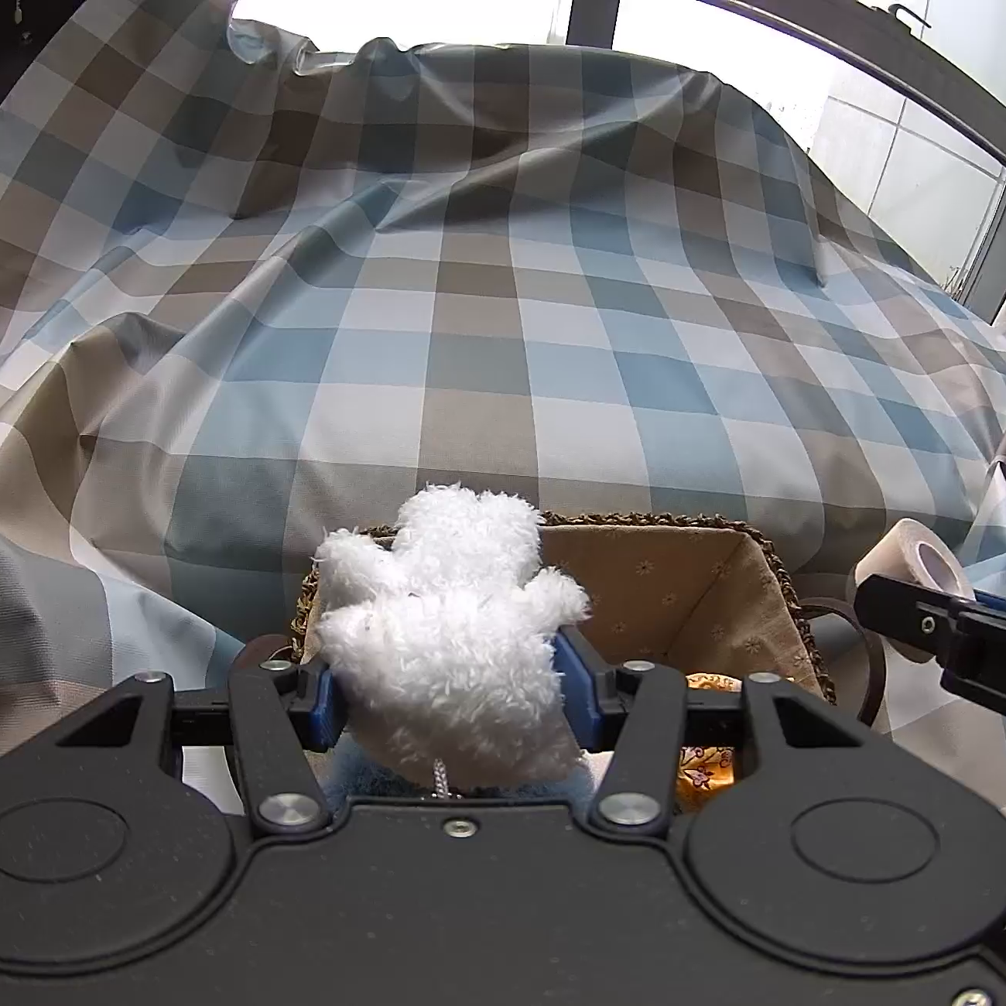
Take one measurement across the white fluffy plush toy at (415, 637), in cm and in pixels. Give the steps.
Physical size ≈ 5.0 cm
Opposite edges: (319, 638), (552, 636)
Apparent size = √((552 − 319)² + (638 − 636)²) = 233 px
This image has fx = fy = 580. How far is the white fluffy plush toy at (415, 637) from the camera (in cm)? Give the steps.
Distance = focal length × physical size / apparent size = 580 × 5.0 / 233 = 12.4 cm
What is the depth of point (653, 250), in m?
0.52
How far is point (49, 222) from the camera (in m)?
0.39
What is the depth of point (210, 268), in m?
0.43
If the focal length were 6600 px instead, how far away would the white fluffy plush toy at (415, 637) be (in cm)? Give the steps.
Distance = focal length × physical size / apparent size = 6600 × 5.0 / 233 = 141.6 cm
